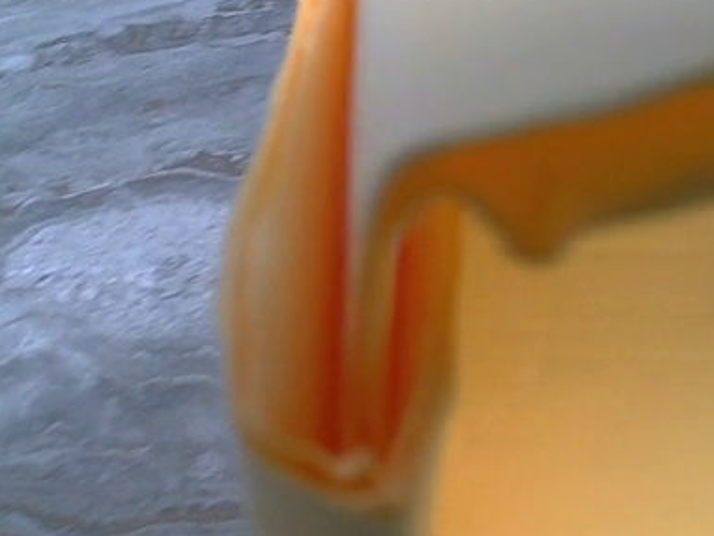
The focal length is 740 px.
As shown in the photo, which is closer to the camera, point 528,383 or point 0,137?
point 528,383

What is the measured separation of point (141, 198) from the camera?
197 millimetres

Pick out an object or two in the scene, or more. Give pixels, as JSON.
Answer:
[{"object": "doubled cardboard wall", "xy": [341, 376]}]

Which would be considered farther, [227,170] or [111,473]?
[227,170]

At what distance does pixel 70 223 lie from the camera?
189mm

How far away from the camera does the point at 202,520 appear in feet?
0.408

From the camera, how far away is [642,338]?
77 mm

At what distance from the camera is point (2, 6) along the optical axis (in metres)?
0.299

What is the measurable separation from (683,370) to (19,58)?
0.254 meters

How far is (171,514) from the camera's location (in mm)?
125

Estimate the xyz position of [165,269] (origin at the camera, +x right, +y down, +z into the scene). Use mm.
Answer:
(-46, 1, 174)

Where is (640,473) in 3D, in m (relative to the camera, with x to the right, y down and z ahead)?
(0.034, 0.025, 0.088)

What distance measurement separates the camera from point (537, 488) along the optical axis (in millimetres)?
90

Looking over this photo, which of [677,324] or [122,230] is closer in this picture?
[677,324]

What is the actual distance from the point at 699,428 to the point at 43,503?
0.350 feet

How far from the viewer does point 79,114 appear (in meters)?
0.231

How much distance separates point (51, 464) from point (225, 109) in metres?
0.132

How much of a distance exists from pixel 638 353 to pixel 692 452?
1.8cm
